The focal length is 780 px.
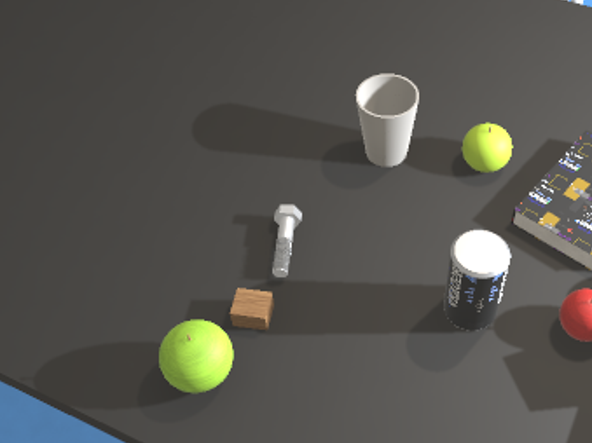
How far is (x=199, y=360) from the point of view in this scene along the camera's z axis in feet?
2.79

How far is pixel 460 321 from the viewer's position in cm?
90.8

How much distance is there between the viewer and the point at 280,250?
987mm

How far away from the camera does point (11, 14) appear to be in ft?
4.48

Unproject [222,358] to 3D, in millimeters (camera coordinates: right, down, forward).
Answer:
(-80, 151, 865)

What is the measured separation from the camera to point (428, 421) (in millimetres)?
856

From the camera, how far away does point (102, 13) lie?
1351 mm

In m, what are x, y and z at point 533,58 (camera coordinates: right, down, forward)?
(0.375, -0.258, 1.206)

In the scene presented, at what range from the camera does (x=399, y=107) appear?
3.535 ft

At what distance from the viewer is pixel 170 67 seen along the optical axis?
1.25 meters

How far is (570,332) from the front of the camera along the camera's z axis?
2.880 feet
